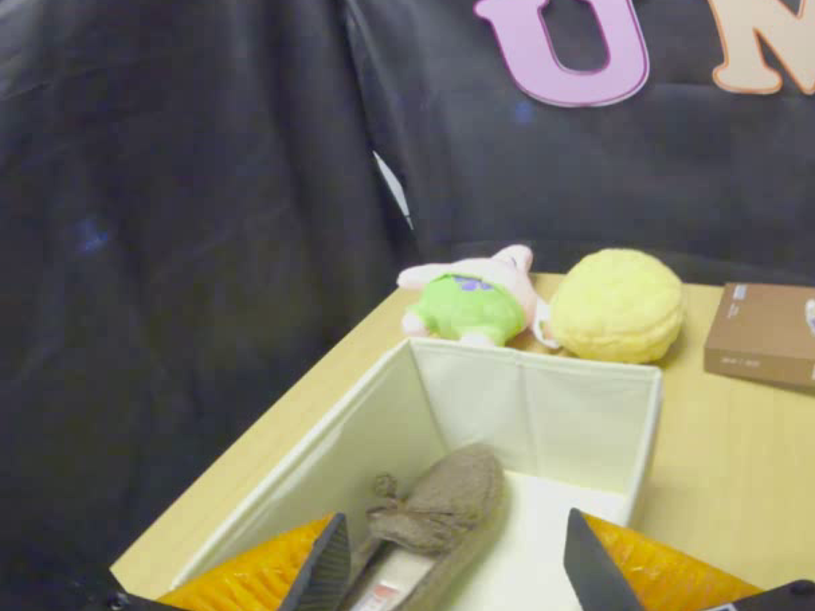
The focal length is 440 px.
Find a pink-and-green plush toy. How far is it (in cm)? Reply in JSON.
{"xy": [471, 300], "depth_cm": 55.2}
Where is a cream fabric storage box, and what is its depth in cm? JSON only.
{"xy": [584, 391], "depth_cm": 29.0}
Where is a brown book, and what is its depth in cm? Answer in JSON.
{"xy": [811, 340], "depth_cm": 39.5}
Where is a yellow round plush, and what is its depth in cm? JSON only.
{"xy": [616, 306], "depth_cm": 47.4}
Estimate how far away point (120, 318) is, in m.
0.502
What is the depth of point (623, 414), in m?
0.285
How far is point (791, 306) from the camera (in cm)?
46.1
